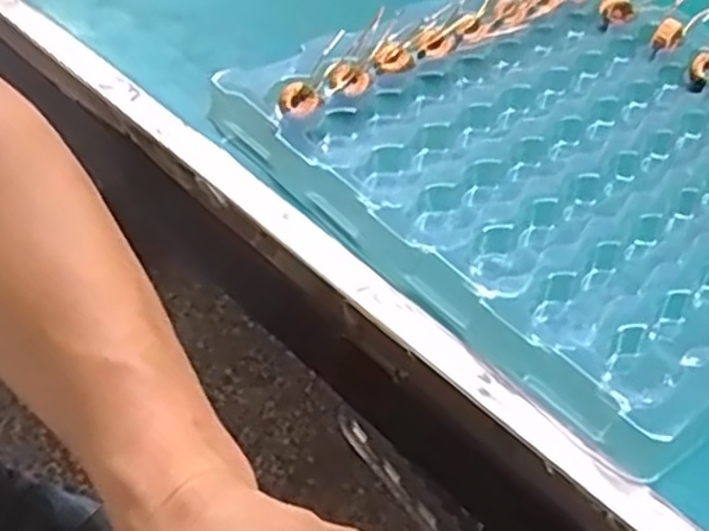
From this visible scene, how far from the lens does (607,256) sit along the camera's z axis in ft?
1.196

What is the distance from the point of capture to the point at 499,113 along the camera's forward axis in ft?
1.457

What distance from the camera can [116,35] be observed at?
1.640ft

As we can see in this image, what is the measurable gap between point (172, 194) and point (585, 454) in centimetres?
24.5

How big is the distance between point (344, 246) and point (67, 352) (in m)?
0.124

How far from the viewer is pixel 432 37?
472 millimetres

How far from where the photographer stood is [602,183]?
40.6 centimetres

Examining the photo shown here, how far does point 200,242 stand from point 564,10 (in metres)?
0.277

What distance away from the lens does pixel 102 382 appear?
1.005ft

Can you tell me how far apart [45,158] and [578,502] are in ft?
0.854

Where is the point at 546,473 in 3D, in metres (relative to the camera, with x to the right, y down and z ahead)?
(0.071, 0.076, 0.304)

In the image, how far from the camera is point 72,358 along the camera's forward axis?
1.032 feet

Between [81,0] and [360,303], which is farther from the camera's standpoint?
[81,0]

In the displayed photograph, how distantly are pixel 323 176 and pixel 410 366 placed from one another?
111 millimetres

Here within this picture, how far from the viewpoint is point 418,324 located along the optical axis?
0.348m

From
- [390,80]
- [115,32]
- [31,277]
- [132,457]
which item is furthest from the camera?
[115,32]

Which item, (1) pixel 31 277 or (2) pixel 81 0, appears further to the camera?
(2) pixel 81 0

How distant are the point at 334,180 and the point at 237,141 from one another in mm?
63

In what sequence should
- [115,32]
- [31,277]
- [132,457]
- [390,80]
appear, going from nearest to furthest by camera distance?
[132,457], [31,277], [390,80], [115,32]

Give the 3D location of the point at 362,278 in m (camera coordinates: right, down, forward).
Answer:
(0.004, 0.006, 0.361)

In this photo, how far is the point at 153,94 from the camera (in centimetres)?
45.0

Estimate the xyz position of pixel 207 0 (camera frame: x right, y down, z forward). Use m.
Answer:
(-0.095, -0.173, 0.543)

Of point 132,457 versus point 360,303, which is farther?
point 360,303
